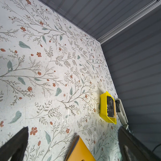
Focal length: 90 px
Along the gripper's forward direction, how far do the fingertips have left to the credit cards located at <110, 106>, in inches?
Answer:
10.9 inches
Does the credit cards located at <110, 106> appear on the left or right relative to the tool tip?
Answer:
right
